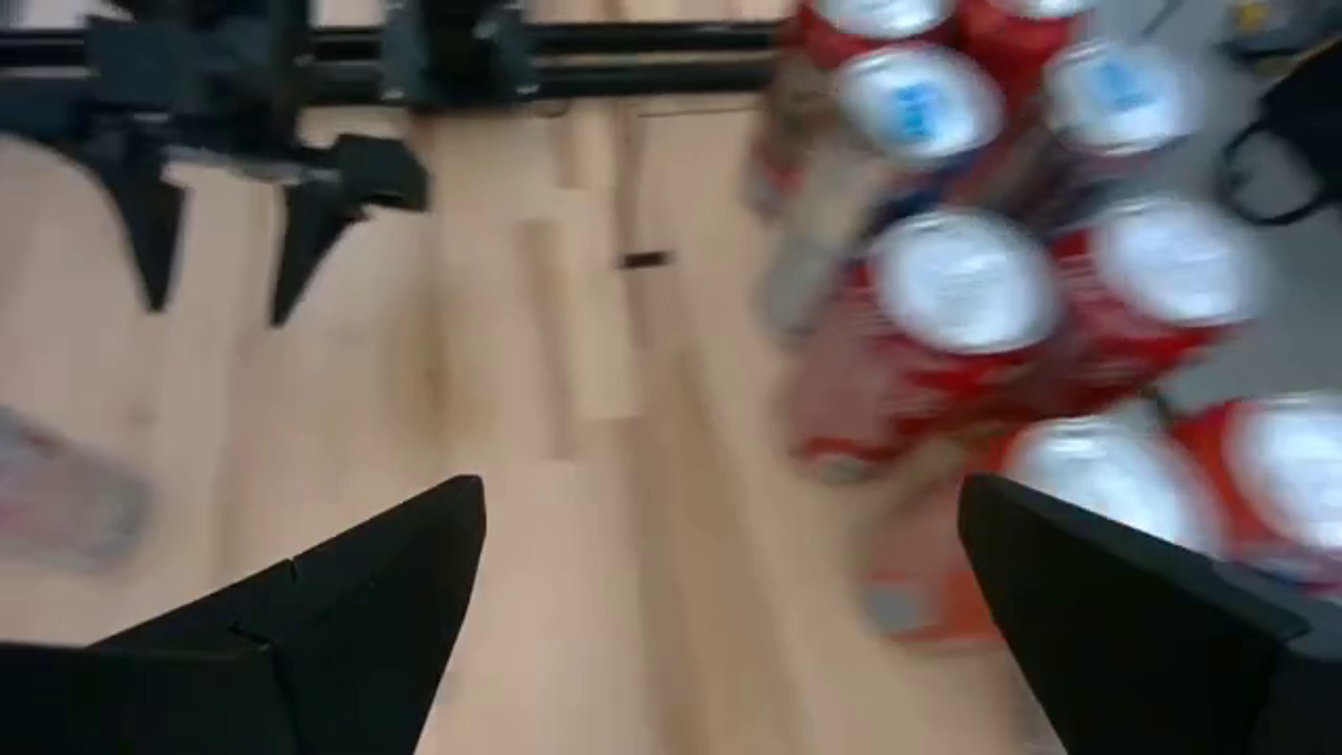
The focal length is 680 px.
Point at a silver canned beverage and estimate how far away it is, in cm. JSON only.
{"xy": [1116, 112], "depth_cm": 25.4}
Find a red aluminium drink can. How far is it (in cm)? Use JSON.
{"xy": [1261, 441], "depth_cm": 20.7}
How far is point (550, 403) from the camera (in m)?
0.475
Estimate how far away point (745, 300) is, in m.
0.531
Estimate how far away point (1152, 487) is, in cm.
19.5
